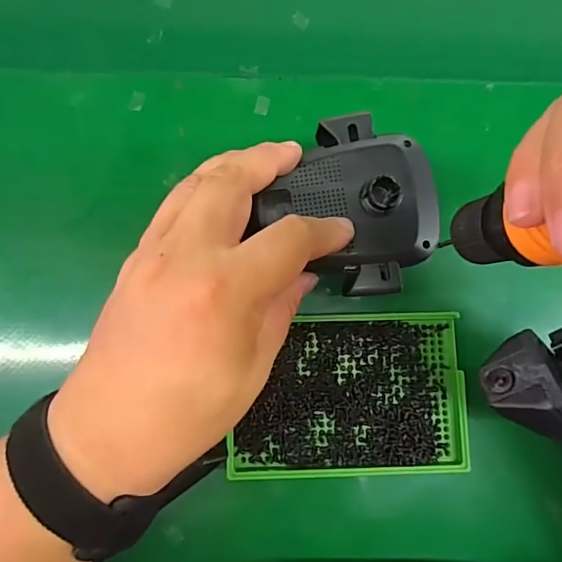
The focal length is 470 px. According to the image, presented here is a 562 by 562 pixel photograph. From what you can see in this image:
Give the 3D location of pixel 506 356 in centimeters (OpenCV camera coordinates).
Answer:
(9.0, 3.0, 18.8)

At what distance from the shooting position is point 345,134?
0.816ft

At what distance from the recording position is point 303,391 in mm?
275

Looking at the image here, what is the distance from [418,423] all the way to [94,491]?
17.6 centimetres

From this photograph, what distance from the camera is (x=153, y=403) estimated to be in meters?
0.18

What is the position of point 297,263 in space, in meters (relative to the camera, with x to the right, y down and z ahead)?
(0.007, -0.007, 0.195)

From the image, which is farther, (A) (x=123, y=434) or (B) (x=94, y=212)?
(B) (x=94, y=212)

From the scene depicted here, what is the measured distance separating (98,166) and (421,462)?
0.896 ft

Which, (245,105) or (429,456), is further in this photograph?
(245,105)

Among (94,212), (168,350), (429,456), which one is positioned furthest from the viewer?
(94,212)

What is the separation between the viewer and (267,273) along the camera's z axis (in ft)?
0.61

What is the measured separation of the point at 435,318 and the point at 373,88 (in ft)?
0.55

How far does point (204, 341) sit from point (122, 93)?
211mm

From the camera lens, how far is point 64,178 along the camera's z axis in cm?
30.8

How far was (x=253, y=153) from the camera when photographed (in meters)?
0.22

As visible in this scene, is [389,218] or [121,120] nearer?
[389,218]

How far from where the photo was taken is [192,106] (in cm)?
31.2

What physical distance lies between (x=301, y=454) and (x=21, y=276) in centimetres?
20.4

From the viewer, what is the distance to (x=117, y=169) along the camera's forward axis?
0.31 meters

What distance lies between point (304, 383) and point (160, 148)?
0.588 feet

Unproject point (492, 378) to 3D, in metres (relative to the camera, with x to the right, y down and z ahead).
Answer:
(0.084, 0.039, 0.188)

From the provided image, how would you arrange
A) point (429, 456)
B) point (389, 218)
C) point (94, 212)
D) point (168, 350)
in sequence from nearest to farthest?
1. point (168, 350)
2. point (389, 218)
3. point (429, 456)
4. point (94, 212)

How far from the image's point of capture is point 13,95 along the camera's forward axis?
30.5cm
